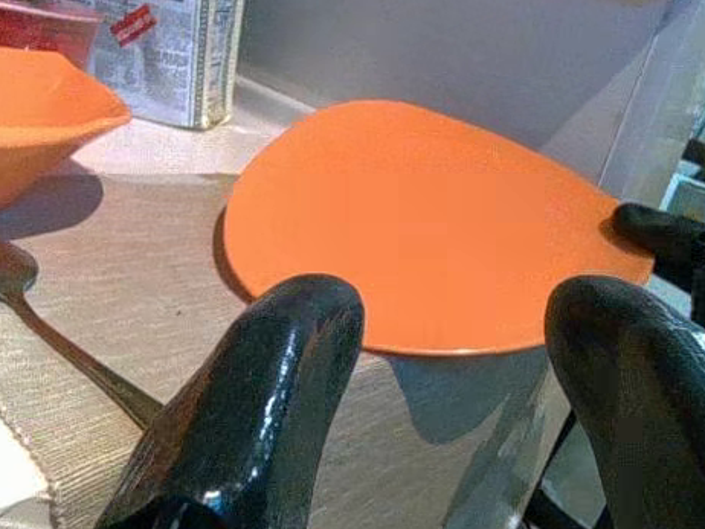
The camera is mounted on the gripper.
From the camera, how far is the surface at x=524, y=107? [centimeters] 43.9 centimeters
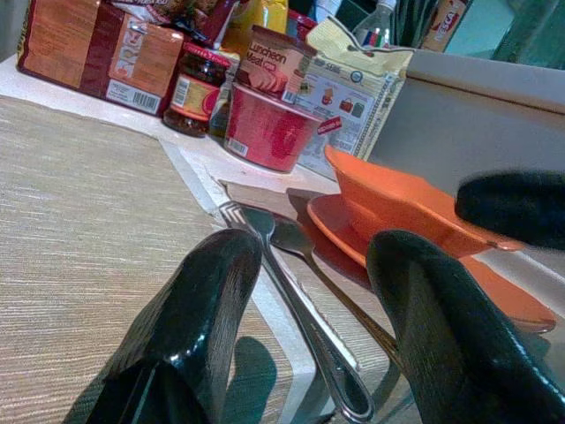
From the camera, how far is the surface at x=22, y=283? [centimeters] 13.0 centimeters
